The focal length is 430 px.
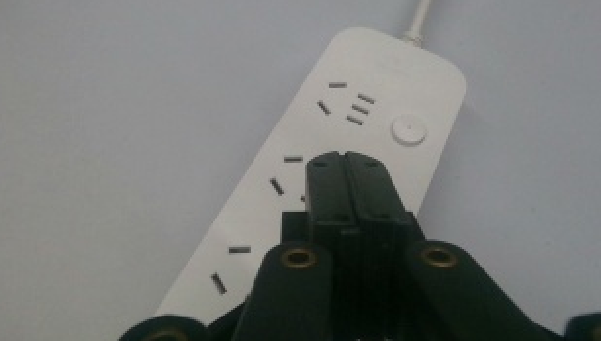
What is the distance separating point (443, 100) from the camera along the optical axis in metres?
0.188

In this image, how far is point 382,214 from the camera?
0.080 m

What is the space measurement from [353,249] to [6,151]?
193 mm

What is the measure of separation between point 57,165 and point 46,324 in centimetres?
7.1

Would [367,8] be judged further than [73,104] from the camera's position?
Yes

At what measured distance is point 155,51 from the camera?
23.1 centimetres

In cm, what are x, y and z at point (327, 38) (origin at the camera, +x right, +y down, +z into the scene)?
(1.6, -7.6, 24.2)

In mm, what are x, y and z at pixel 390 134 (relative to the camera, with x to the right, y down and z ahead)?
(38, -15, 179)

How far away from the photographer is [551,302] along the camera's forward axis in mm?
183

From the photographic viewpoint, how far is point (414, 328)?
68 millimetres

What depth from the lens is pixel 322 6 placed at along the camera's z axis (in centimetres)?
25.4

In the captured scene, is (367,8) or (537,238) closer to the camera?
(537,238)

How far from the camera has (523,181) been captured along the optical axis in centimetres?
20.8

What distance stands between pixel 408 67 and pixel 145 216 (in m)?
0.137

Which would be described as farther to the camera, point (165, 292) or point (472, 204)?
point (472, 204)

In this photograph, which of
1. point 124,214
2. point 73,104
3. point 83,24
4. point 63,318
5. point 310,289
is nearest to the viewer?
point 310,289

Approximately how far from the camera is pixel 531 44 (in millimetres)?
249

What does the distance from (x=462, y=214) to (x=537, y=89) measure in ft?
0.304

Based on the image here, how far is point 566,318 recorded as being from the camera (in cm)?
18.1

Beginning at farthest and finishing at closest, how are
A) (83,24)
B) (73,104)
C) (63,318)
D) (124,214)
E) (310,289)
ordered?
(83,24), (73,104), (124,214), (63,318), (310,289)

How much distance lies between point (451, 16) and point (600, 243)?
14.7 cm

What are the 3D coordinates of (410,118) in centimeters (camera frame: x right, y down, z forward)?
(4.7, -2.2, 18.1)

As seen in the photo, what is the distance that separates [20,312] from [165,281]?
57mm
